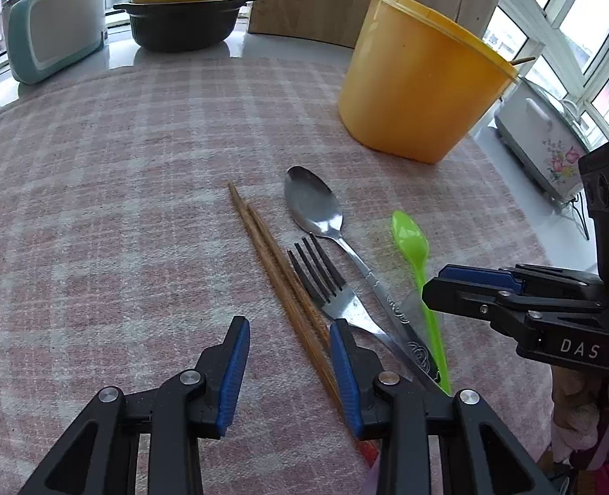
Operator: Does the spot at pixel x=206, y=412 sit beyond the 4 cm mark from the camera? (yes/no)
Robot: Yes.
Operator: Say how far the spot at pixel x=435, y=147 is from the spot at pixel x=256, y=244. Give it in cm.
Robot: 20.0 cm.
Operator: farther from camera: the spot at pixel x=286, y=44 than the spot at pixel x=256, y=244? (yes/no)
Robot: Yes.
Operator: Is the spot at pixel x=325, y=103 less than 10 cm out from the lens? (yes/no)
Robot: No.
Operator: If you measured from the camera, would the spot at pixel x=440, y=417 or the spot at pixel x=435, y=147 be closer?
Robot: The spot at pixel x=440, y=417.
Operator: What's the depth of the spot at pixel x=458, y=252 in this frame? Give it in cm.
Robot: 21.0 cm.
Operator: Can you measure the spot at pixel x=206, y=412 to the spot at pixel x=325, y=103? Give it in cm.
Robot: 28.5 cm.
